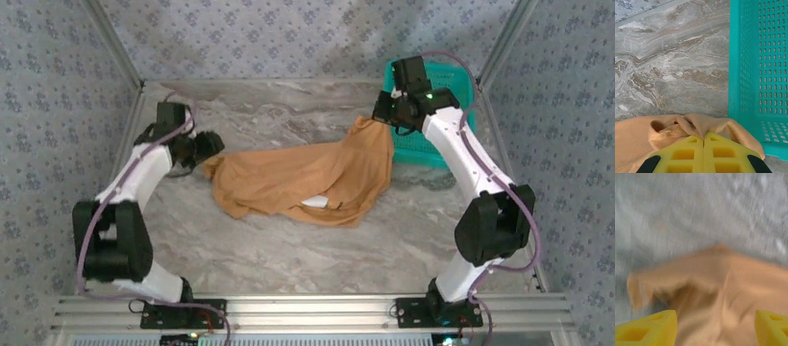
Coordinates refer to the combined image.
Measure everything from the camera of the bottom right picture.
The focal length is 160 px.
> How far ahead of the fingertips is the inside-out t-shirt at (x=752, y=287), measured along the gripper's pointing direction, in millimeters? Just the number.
118
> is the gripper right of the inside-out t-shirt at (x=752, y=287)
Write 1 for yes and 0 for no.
0
